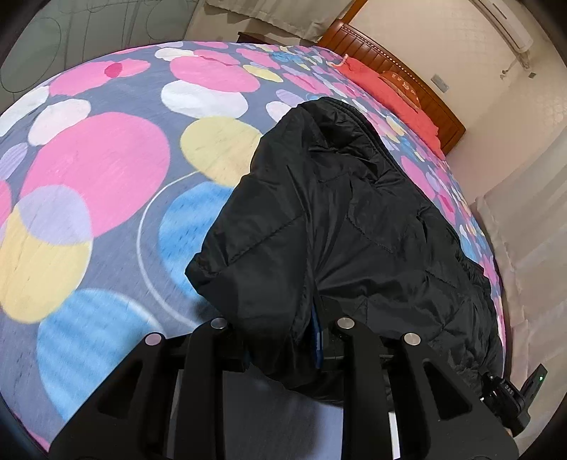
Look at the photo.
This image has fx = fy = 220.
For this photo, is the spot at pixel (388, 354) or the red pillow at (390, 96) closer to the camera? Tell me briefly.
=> Should be the spot at pixel (388, 354).
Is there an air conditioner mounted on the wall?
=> Yes, a white air conditioner is partly visible high on the wall.
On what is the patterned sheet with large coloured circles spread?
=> The patterned sheet is spread on the bed.
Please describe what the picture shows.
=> The picture shows a black gripper holding a crumpled black item of fabric above a bed with a colourful dotted cover, in a room with pale walls and curtains.
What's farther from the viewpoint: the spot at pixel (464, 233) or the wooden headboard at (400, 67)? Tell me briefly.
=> The wooden headboard at (400, 67) is further away.
